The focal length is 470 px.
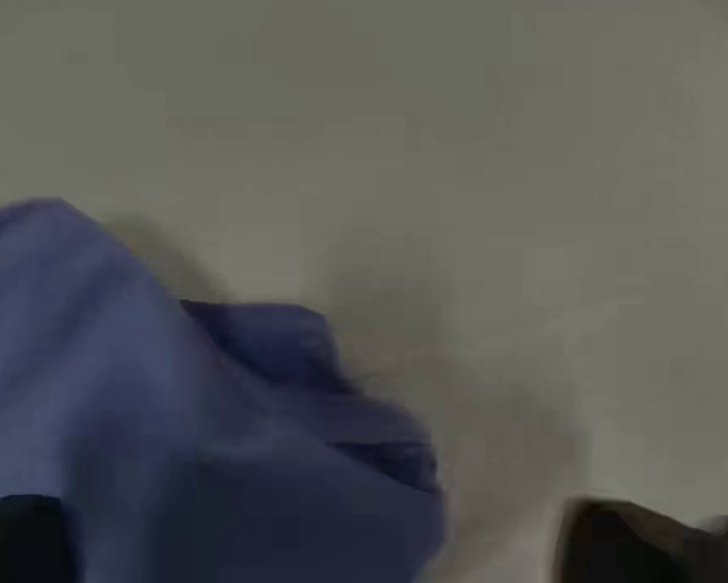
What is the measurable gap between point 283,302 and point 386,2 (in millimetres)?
317

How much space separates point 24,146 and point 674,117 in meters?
0.457

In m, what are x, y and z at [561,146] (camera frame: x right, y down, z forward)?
(0.118, -0.084, 0.255)

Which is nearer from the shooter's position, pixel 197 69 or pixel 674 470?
pixel 674 470

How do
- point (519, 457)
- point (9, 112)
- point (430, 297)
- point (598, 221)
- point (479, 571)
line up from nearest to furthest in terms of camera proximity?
point (479, 571), point (519, 457), point (430, 297), point (598, 221), point (9, 112)

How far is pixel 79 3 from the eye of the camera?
40.8 centimetres

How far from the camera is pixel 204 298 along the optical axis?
0.191 metres

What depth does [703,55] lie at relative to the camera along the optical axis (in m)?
0.353

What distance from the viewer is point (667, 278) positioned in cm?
20.7

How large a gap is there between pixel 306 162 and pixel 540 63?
20.5cm

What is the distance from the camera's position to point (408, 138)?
0.252m

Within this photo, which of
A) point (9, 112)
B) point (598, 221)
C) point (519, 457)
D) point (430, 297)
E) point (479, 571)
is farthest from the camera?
point (9, 112)

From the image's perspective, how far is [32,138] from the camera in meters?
0.254

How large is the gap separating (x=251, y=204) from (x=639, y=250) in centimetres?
19.7

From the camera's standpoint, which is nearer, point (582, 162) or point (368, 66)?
point (582, 162)

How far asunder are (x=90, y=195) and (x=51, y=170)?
0.149 ft

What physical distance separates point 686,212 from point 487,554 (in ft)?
0.710

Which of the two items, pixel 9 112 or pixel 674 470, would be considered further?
pixel 9 112

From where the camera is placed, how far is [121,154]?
0.241m

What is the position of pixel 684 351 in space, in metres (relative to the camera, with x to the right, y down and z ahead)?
(0.149, 0.028, 0.186)

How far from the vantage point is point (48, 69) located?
12.18 inches

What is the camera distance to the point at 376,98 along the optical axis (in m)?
0.274

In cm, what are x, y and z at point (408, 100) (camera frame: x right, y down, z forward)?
(2.9, -11.7, 27.3)
